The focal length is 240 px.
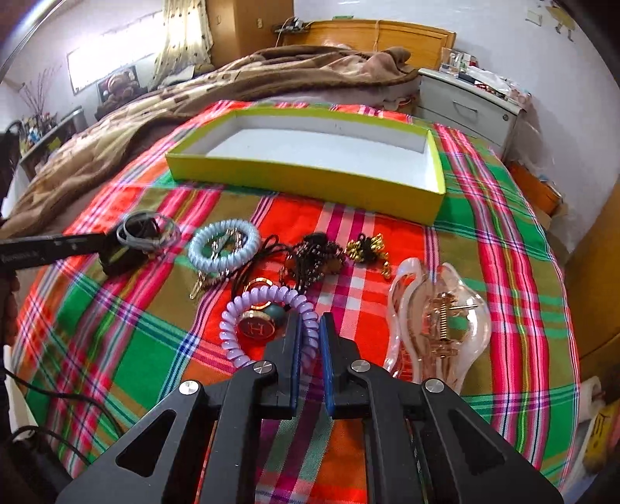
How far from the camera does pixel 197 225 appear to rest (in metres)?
0.185

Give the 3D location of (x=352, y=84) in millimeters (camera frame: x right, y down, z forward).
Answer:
(129, -518, 557)

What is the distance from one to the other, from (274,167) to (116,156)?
0.512m

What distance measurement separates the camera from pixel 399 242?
0.168 m

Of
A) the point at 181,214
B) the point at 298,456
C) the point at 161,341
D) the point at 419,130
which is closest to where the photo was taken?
the point at 298,456

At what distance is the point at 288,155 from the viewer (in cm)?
24.5

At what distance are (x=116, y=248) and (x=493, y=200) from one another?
39.2cm

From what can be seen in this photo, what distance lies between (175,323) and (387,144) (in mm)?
295

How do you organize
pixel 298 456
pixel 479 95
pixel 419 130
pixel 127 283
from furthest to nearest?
pixel 479 95
pixel 419 130
pixel 127 283
pixel 298 456

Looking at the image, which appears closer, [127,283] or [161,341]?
[161,341]

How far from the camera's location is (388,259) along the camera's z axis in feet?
0.520

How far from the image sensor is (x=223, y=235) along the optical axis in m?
0.169

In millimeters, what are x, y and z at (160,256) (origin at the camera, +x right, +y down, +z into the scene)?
(-119, -4, 165)

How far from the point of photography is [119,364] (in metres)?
0.109

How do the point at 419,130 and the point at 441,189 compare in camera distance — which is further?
the point at 419,130

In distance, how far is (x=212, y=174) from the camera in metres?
0.212

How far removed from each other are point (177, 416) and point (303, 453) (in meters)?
0.071

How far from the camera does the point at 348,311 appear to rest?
13.7 centimetres

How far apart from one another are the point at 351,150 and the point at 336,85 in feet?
1.559

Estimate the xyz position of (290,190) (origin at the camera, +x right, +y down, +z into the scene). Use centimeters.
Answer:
(-1.6, -6.1, 20.0)

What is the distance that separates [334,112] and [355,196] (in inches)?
6.26

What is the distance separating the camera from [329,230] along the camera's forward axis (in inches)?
6.93

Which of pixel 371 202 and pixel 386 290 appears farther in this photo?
pixel 371 202
